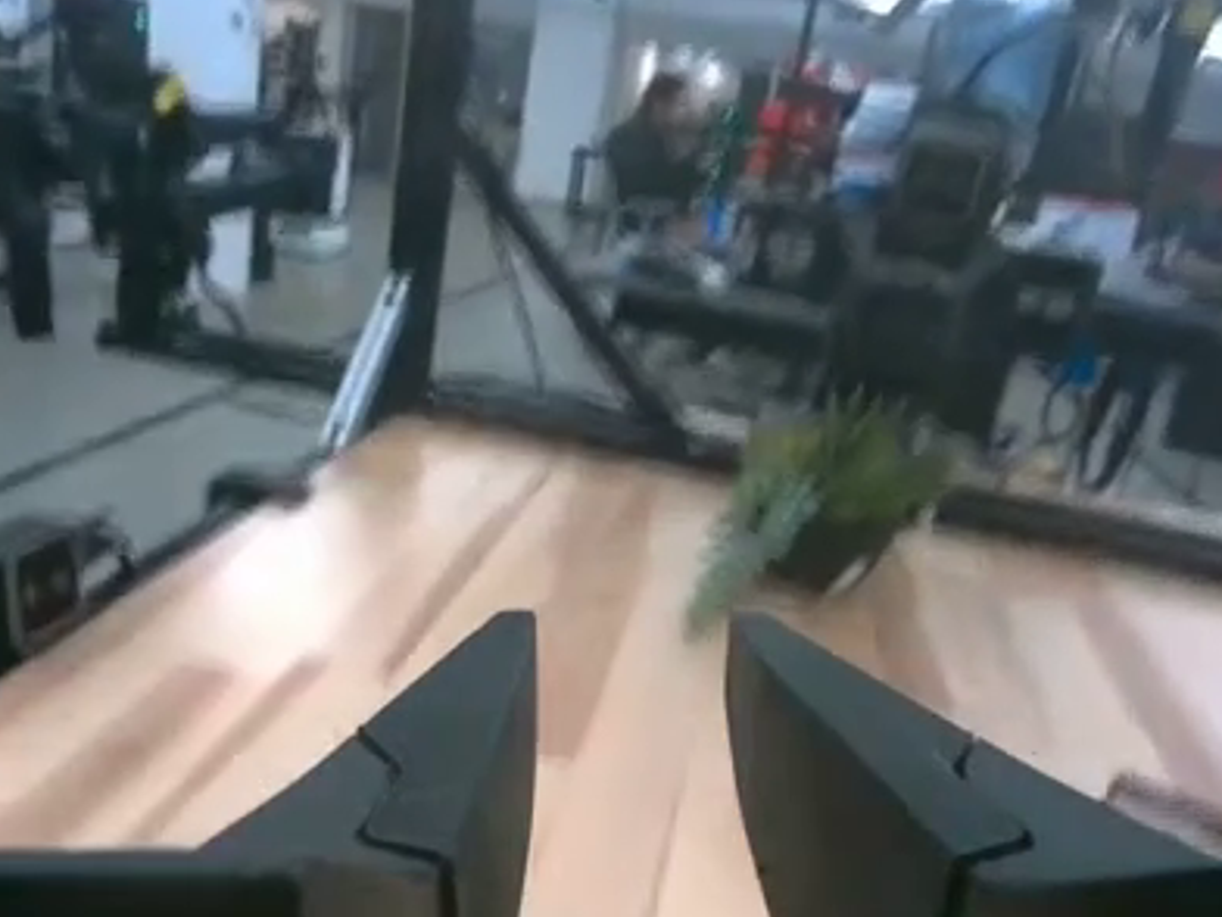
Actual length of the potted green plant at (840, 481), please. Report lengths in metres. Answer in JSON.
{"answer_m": 0.15}
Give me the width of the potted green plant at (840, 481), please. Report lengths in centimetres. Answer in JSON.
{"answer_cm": 10}
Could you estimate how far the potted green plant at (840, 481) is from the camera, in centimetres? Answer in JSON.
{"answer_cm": 58}
